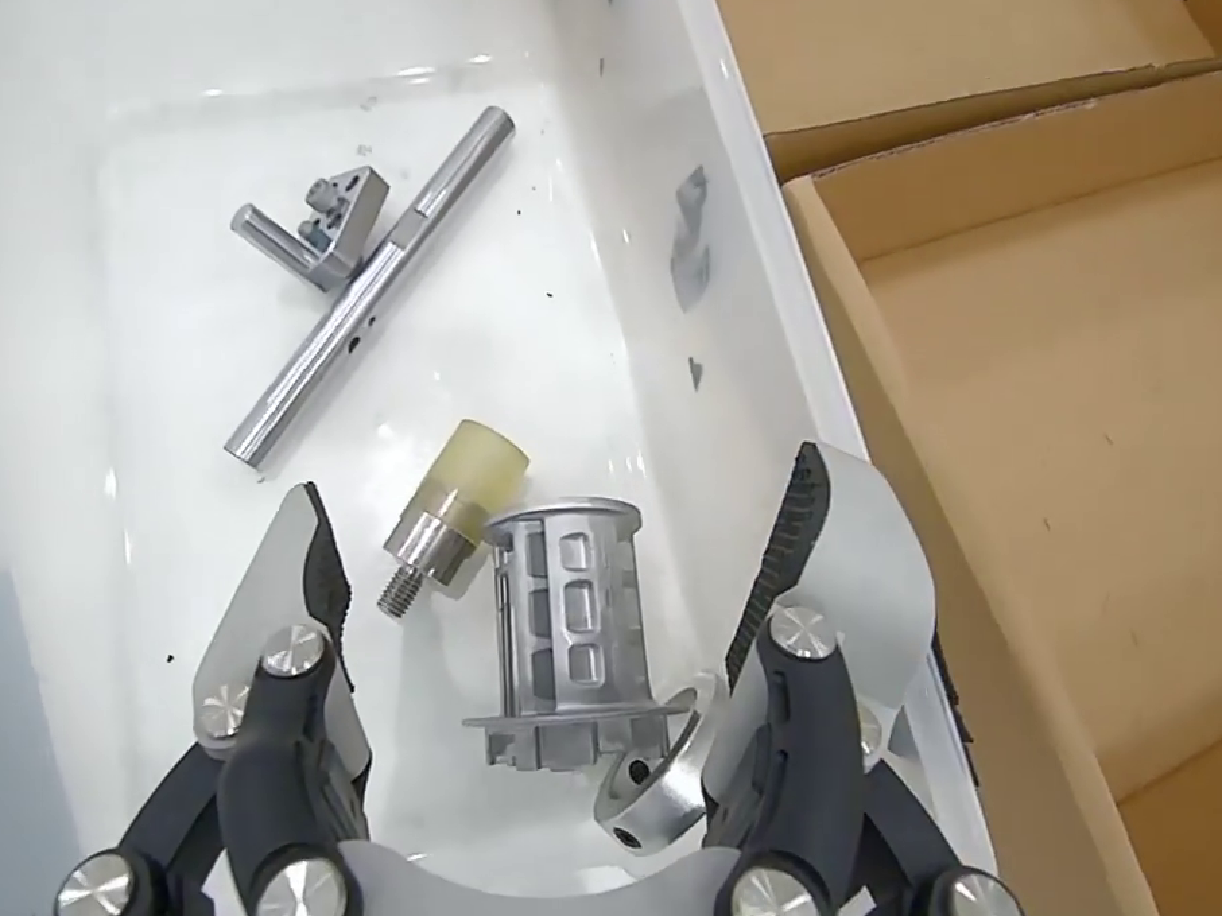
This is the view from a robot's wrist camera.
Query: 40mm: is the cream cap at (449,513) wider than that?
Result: no
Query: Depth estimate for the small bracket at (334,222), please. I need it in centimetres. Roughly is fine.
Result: roughly 21cm
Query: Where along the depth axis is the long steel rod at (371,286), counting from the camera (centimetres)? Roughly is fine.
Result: roughly 22cm
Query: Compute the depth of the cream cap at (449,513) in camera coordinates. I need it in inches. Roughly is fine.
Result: roughly 7in
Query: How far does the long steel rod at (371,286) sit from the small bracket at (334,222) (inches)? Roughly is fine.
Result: roughly 1in
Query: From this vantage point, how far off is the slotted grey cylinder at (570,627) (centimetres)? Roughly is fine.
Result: roughly 16cm
